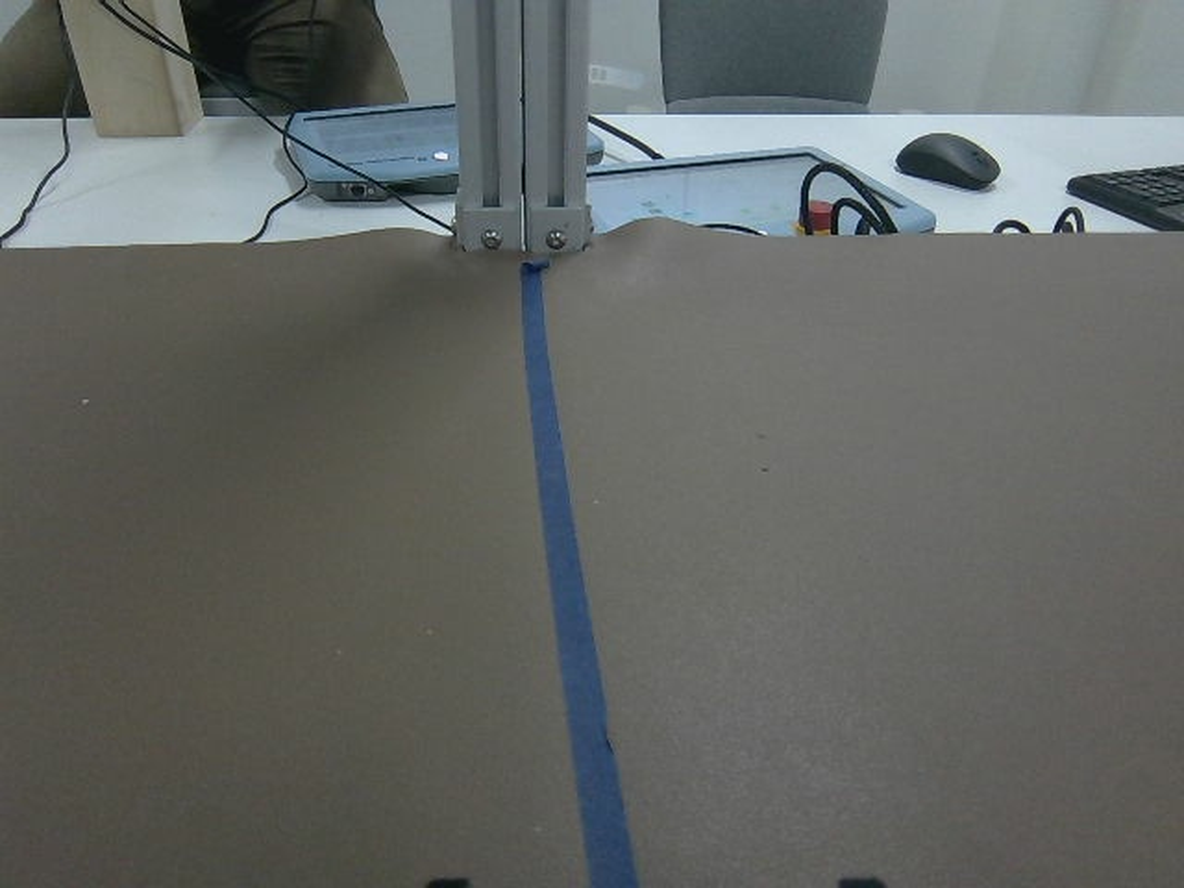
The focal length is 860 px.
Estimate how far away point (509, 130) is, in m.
0.403
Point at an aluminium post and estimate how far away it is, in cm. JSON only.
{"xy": [533, 119], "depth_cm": 40.3}
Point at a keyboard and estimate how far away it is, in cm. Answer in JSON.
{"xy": [1133, 191], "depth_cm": 78.8}
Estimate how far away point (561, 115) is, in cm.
40.6
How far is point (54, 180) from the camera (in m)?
0.759
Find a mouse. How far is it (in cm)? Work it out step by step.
Pixel: (946, 161)
Edge pixels: (904, 148), (999, 172)
Span in the image = sqrt((999 - 904)**2 + (172 - 148)**2) = 98 px
True span ~ 9.2 cm
Depth = focal length * true span / span in the image = 860 * 9.2 / 98 = 80.7 cm
